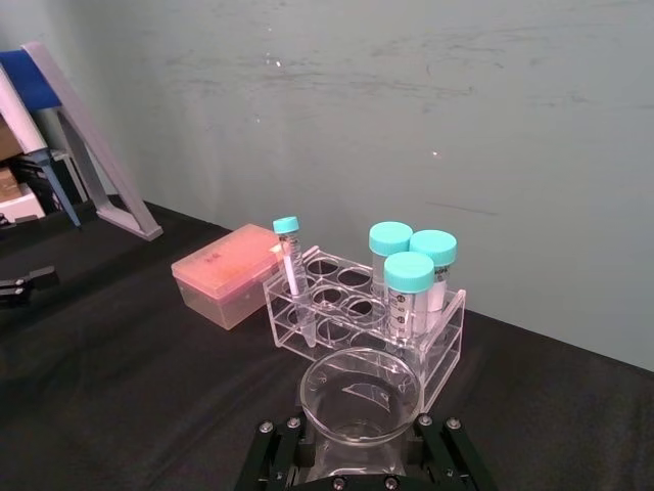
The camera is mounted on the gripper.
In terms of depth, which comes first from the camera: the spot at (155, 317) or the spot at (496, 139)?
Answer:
The spot at (155, 317).
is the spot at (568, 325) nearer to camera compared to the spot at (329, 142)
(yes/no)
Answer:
Yes.
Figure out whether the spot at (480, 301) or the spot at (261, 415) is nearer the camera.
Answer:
The spot at (261, 415).
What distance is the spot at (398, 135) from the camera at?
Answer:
0.690 m.
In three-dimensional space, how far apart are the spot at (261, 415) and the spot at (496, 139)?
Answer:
0.501 m.
